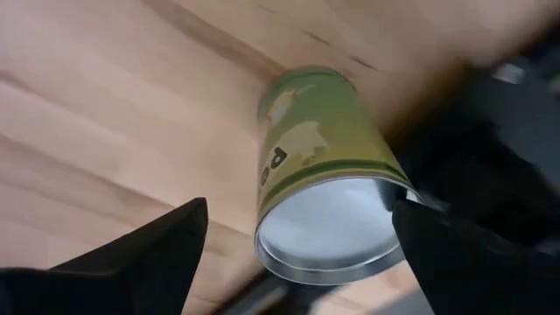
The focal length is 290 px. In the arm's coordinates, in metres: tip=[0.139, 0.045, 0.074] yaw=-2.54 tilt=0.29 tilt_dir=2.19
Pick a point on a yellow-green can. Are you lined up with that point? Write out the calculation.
Yellow-green can: at (319, 166)
Spot straight below the gripper: (306, 207)
Gap right in the image ≈ 0.003 m
Gap up in the image ≈ 0.021 m
Image right, in the arm's axes = (cos(yaw), sin(yaw)) = (cos(-2.54), sin(-2.54)) = (-0.824, -0.566)
Image up, in the arm's axes = (-sin(yaw), cos(yaw)) = (0.566, -0.824)
Move = gap right × image right + gap up × image up = 0.003 × (-0.824, -0.566) + 0.021 × (0.566, -0.824) = (0.009, -0.019) m
Target = tip + move = (0.139, 0.045) + (0.009, -0.019) = (0.148, 0.026) m
Distance to move = √(0.009² + (-0.019)²) = 0.021 m
Lined up (within 0.02 m)? 0.021 ≥ 0.02, so no
